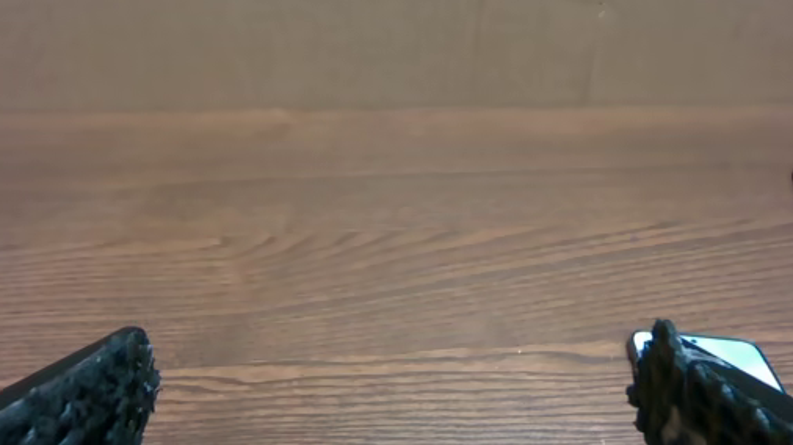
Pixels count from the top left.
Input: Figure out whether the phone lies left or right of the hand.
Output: right
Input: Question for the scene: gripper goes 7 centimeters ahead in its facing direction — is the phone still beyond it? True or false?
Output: true
